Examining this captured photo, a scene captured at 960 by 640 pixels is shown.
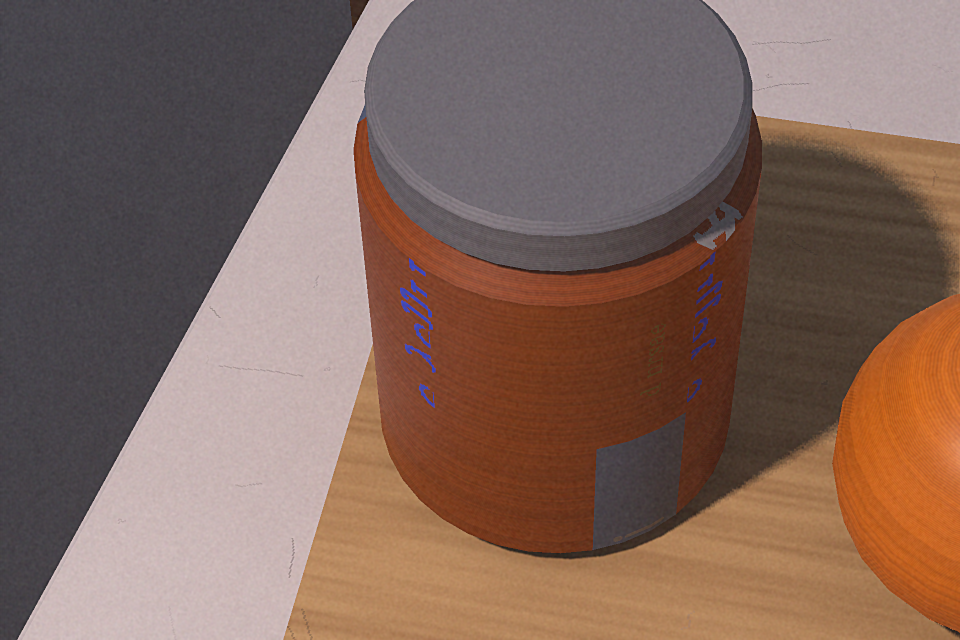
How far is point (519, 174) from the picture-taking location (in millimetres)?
420

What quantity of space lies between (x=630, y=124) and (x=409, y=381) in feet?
0.274

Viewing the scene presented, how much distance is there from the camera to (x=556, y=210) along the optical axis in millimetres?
414

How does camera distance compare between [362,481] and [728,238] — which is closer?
[728,238]

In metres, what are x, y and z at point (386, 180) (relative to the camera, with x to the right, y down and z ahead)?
(-0.019, -0.029, 0.432)

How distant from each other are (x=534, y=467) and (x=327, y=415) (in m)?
0.081

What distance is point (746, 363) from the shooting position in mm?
541

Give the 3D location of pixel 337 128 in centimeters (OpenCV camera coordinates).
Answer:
(-4.0, -5.4, 59.5)

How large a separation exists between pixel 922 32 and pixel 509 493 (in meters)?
0.216

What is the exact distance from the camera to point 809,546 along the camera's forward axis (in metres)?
0.508

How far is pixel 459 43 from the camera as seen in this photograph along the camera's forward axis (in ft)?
1.453

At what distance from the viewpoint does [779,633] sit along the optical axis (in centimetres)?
49.3

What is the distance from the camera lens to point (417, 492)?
509 millimetres

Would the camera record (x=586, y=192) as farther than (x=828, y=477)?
No

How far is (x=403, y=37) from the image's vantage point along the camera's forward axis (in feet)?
1.457

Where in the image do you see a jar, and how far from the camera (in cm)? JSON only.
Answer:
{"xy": [557, 258], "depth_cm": 41.8}

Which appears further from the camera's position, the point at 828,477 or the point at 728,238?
the point at 828,477

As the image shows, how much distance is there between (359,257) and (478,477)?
0.104 metres
